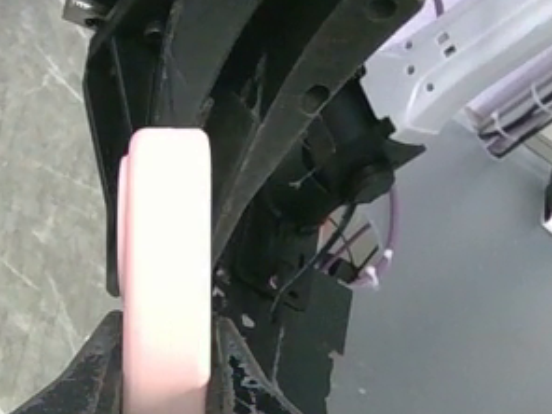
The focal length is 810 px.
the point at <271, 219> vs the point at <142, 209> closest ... The point at <142, 209>.
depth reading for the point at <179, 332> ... 10.5 centimetres.
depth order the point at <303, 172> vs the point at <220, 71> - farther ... The point at <303, 172>.
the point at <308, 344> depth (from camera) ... 63.4 centimetres.
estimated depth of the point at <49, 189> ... 56.8 centimetres.
